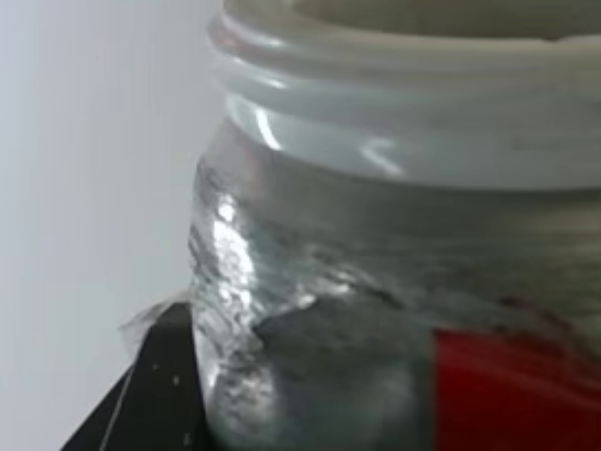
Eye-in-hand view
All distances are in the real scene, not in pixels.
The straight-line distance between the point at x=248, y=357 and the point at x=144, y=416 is 1.3 cm.
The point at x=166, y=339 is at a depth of 7.8 cm.
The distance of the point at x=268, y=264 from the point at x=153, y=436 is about 1.8 cm.
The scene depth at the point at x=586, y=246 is 5.4 cm.
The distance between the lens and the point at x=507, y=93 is 5.2 cm.
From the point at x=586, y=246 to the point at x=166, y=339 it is 3.9 cm.
